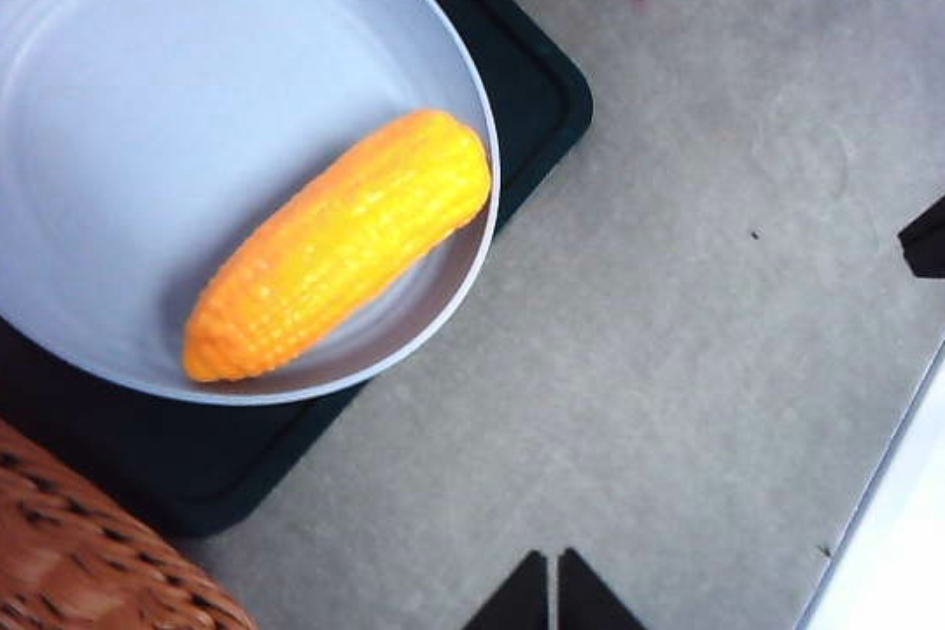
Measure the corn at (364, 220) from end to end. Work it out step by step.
Real span ≈ 14.0 cm
Endpoints: (184, 367), (472, 133)
Span in the image = sqrt((472 - 184)^2 + (367 - 133)^2) = 371 px
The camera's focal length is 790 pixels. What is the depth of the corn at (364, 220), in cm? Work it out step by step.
Depth = focal length * real span / span in the image = 790 * 14.0 / 371 = 29.8 cm
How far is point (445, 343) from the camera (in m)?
0.345
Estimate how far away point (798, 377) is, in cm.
41.7
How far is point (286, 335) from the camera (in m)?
0.284
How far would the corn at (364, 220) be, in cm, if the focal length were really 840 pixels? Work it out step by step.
Depth = focal length * real span / span in the image = 840 * 14.0 / 371 = 31.7 cm
